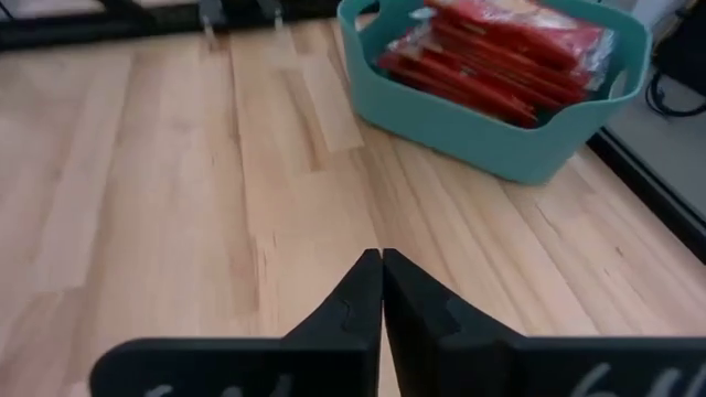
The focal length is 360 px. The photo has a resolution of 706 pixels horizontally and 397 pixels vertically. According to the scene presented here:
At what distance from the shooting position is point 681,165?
1505 millimetres

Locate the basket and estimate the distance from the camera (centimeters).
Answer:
(495, 125), 31.7 centimeters

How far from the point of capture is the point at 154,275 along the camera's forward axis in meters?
0.299

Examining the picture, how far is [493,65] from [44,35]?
0.611m

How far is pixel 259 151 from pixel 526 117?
0.280 m

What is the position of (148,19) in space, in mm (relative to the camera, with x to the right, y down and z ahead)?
(-305, -274, 534)

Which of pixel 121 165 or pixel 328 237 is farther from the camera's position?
pixel 121 165

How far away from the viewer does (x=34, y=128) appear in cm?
41.2

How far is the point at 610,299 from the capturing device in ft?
0.960

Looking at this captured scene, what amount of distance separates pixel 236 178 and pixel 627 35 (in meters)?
0.408

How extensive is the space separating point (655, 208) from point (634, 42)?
0.526 ft

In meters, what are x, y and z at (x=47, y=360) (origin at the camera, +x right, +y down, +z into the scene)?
(-0.219, 0.115, 0.256)

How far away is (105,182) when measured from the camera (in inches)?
14.23

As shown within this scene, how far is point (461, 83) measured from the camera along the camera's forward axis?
369 millimetres

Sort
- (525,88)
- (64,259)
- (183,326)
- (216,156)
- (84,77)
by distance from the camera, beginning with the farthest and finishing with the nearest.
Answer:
(84,77), (216,156), (525,88), (64,259), (183,326)

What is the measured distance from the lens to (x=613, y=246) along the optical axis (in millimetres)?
324

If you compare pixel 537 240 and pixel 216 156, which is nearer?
pixel 537 240

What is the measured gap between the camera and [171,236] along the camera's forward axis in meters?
0.323
